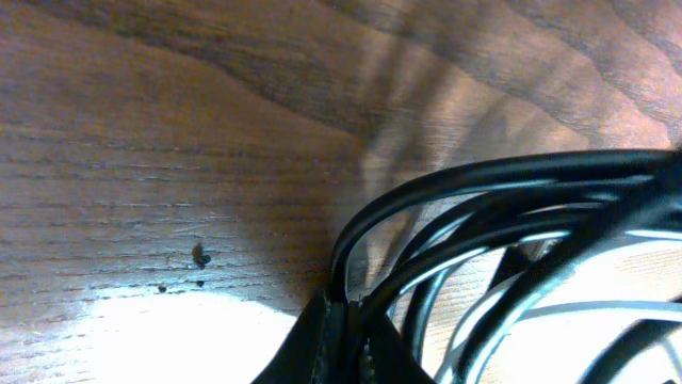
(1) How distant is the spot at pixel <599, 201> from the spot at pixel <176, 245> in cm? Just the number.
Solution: 9.3
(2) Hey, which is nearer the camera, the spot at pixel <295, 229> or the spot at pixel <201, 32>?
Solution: spot at pixel <201, 32>
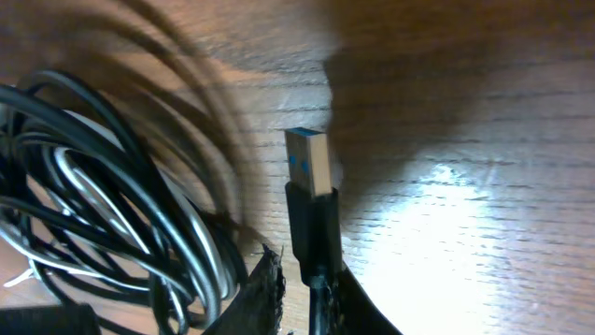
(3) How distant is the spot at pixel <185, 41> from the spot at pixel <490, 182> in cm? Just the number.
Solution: 8.7
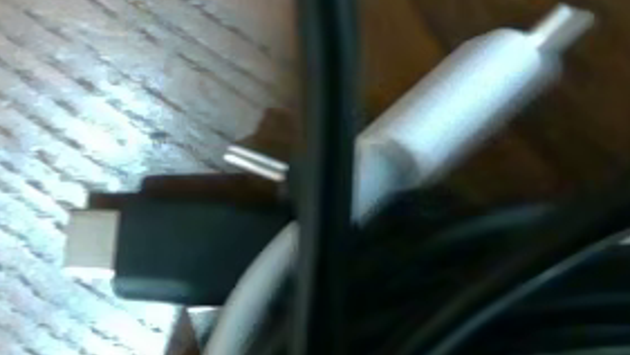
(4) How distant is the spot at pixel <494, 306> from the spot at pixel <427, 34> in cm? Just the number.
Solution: 2.9
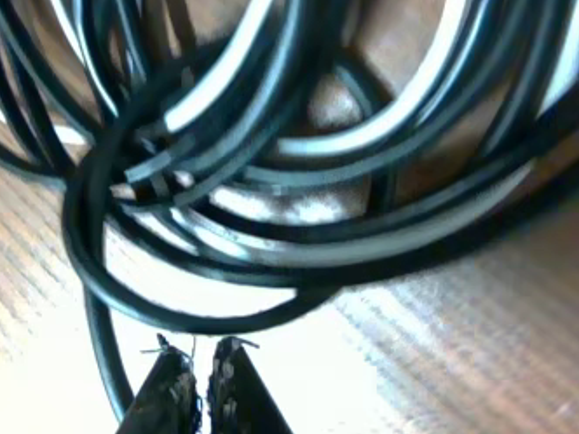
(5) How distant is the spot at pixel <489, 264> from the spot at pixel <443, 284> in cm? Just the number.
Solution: 1.0
